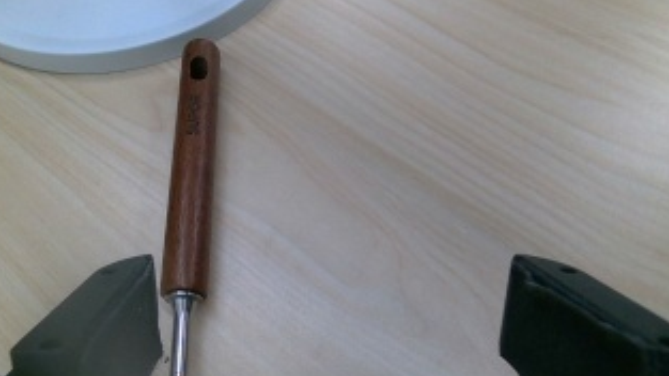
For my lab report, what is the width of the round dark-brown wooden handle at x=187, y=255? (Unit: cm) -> 1.6 centimetres
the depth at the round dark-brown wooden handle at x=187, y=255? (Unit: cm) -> Its depth is about 16.7 centimetres.
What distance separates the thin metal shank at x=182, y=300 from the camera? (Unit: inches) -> It's roughly 6.5 inches from the lens.
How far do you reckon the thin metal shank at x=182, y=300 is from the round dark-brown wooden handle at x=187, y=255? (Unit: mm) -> They're about 16 millimetres apart.
